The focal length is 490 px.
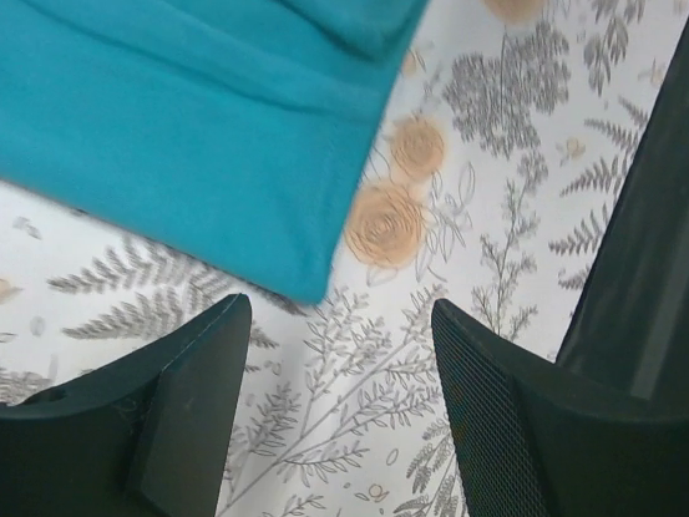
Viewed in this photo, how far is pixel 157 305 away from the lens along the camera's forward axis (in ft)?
0.654

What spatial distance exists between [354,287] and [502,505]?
14.4 centimetres

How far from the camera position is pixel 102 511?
6.6 centimetres

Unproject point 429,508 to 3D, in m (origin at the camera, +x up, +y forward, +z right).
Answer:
(-0.117, 0.230, 0.040)

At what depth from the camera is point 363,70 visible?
0.733 feet

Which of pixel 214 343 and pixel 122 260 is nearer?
pixel 214 343

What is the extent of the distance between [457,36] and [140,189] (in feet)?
0.553

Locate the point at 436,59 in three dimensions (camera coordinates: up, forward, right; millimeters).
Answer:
(98, 238, 45)

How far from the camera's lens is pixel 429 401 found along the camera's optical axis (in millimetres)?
231

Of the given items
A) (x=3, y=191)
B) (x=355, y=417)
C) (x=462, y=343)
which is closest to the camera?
(x=462, y=343)

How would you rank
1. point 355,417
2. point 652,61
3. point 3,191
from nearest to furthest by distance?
point 3,191
point 355,417
point 652,61

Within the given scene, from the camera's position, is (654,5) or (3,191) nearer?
(3,191)

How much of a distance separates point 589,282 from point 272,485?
188 millimetres

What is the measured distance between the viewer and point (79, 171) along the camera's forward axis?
18.8cm

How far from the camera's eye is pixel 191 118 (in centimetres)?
20.1

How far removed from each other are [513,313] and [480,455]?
160mm

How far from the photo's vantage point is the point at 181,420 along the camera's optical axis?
0.090 metres

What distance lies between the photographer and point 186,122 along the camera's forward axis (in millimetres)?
201

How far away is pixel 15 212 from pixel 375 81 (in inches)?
6.32

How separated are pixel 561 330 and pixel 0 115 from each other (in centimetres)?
26.8

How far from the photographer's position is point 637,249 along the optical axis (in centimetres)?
26.8

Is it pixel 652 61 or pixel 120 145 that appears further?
pixel 652 61

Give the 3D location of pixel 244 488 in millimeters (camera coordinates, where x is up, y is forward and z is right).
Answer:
(-97, 207, -42)
